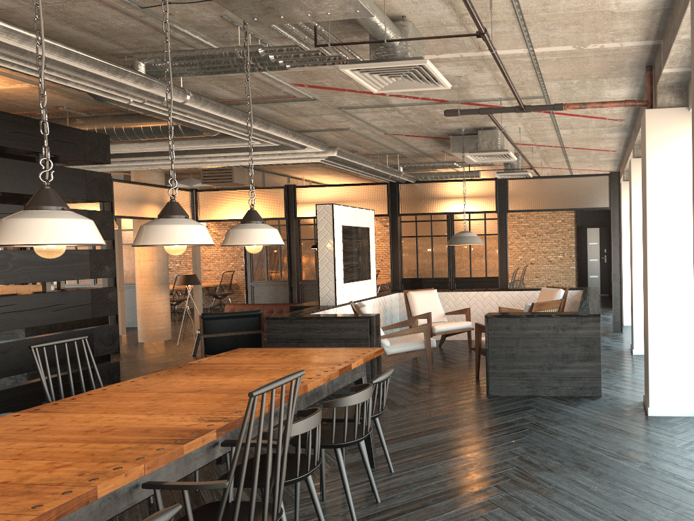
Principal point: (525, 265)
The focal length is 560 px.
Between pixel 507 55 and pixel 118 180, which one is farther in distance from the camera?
pixel 118 180

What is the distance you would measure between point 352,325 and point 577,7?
3.83 meters

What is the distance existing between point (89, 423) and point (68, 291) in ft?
12.3

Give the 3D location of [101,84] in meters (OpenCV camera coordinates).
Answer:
(-2.94, -1.26, 3.90)

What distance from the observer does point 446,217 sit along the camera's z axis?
36.4 ft

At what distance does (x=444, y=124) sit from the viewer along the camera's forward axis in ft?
23.7

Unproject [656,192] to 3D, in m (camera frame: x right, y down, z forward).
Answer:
(1.13, -0.64, 4.89)

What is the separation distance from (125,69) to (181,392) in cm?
236

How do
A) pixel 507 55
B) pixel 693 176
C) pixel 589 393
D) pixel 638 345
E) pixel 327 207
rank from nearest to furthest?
1. pixel 693 176
2. pixel 507 55
3. pixel 589 393
4. pixel 327 207
5. pixel 638 345

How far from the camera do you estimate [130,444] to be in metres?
2.15

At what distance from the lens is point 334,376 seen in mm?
3372

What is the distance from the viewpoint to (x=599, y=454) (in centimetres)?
406

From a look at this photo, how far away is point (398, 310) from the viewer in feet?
30.8

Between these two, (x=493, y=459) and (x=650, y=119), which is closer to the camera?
(x=493, y=459)

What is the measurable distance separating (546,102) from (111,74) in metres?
3.92

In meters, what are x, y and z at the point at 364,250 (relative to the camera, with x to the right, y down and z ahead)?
(-2.30, -0.22, 8.07)

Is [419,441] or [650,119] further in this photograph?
[650,119]

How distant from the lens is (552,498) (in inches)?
133

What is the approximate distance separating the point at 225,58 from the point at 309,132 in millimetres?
3690

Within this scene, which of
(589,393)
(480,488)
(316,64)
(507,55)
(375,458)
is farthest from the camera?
(589,393)

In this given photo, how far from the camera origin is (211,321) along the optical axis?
276 inches

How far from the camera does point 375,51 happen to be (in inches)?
151

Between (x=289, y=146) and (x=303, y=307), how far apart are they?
2.03 meters
